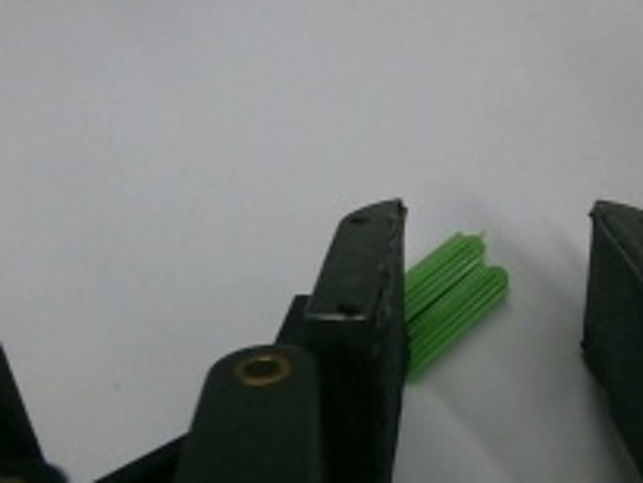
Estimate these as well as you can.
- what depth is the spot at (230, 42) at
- 154 mm
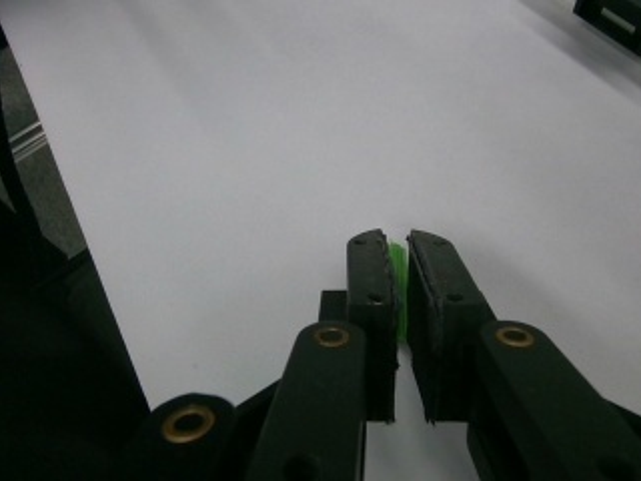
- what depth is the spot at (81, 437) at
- 172 mm
